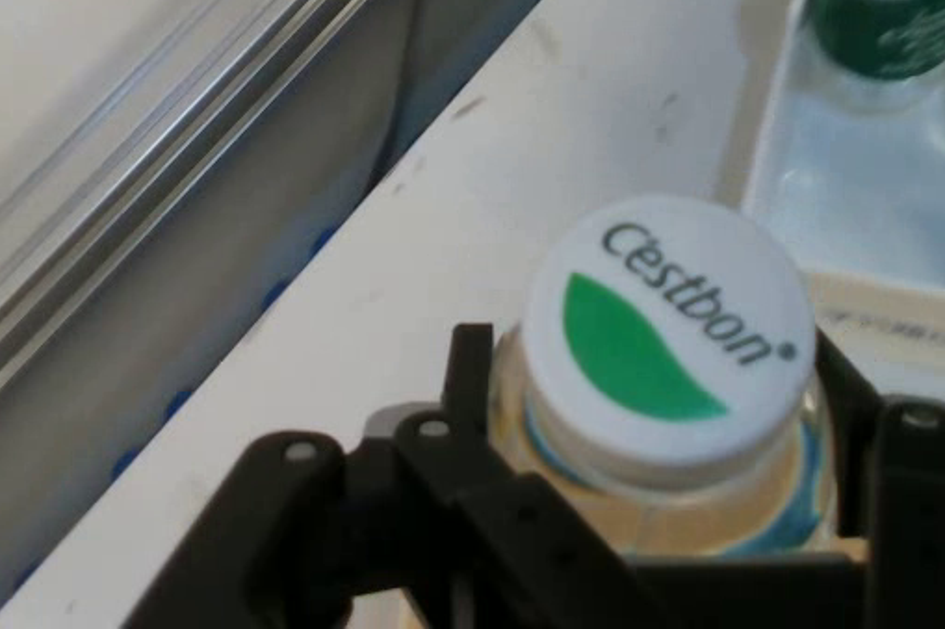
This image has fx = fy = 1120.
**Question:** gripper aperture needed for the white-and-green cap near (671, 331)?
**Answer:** 4 cm

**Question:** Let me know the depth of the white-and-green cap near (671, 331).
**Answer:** 14 cm

